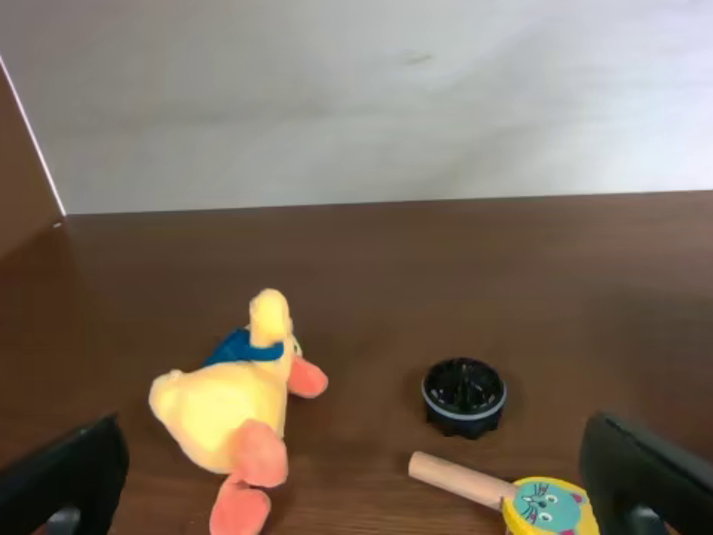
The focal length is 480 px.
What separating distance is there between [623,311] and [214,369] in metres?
0.319

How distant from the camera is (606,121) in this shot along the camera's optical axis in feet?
1.781

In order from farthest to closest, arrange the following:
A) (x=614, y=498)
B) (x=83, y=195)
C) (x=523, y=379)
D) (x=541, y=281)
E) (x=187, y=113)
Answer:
(x=83, y=195) → (x=187, y=113) → (x=541, y=281) → (x=523, y=379) → (x=614, y=498)

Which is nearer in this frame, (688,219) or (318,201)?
(688,219)

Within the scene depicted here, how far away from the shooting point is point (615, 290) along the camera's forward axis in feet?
1.359

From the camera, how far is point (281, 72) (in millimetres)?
569

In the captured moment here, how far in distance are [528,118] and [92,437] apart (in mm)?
566

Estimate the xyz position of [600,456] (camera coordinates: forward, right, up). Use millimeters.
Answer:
(88, 45, -35)

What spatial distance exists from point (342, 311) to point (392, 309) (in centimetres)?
4.5

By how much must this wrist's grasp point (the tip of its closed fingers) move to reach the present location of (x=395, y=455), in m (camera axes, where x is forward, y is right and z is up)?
(0.199, 0.025, -0.081)

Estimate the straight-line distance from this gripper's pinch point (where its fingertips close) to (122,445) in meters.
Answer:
0.046

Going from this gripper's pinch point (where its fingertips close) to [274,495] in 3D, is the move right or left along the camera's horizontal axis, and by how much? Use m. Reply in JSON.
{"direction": "left", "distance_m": 0.047}

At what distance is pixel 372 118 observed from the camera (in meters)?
0.580

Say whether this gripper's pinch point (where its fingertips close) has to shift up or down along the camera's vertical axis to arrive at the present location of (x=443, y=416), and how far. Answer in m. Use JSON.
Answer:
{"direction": "down", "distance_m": 0.058}

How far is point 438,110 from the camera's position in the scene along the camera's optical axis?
0.564 meters

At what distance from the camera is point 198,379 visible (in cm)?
27.7

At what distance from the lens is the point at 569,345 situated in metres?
0.362

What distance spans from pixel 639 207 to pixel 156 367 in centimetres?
52.6

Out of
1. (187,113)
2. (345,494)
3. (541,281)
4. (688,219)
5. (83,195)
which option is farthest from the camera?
(83,195)

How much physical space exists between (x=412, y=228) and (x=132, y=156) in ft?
1.292

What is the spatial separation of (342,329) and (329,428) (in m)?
0.106

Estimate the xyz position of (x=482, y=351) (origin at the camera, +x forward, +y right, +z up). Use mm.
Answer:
(367, 95, -64)

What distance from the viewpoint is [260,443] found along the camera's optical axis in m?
0.251

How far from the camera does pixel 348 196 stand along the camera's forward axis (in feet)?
2.085

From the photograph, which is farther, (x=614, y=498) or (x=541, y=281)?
(x=541, y=281)

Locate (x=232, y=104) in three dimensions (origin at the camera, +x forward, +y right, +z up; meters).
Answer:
(0.597, -0.154, 0.202)

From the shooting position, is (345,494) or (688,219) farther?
(688,219)
